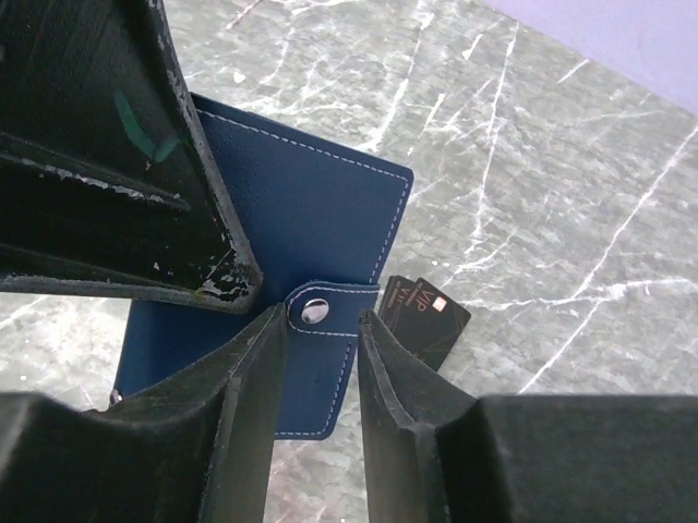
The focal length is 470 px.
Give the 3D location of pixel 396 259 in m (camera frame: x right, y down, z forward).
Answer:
(0.041, -0.001, 0.412)

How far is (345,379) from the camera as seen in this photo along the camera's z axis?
0.536 feet

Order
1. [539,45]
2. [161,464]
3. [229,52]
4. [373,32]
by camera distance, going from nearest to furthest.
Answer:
[161,464], [229,52], [373,32], [539,45]

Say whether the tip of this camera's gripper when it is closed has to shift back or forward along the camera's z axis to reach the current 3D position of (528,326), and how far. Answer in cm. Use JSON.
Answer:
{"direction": "forward", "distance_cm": 26.1}

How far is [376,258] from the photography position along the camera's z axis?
0.159 metres

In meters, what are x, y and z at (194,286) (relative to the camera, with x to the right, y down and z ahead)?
(-0.040, 0.006, 0.121)

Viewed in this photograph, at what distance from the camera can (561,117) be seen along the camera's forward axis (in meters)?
0.514

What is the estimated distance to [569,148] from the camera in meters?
0.499

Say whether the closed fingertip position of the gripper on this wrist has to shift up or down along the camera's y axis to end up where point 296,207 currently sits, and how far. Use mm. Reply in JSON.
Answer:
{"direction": "up", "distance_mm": 34}

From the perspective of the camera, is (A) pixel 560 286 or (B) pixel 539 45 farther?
(B) pixel 539 45

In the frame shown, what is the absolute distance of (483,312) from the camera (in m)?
0.407

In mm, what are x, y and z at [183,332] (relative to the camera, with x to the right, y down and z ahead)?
(-47, 20, 132)

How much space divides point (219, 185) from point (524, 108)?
475 mm

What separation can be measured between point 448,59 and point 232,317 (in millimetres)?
470

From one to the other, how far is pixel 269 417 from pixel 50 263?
6.0cm

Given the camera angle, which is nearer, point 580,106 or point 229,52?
point 229,52

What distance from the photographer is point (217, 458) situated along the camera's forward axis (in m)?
0.068

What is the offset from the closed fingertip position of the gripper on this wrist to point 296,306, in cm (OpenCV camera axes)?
(-0.7, -0.4, -0.4)

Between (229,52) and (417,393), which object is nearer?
(417,393)

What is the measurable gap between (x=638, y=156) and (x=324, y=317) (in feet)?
1.639

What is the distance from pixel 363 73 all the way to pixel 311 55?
0.187 feet

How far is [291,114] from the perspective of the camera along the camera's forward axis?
0.451 metres

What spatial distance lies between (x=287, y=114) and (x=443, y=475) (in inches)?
17.43

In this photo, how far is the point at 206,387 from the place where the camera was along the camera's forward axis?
0.083m

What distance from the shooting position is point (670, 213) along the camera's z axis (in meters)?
0.489

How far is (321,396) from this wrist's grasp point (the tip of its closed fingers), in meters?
0.030

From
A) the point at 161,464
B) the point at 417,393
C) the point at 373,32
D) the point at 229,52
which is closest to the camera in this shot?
the point at 161,464
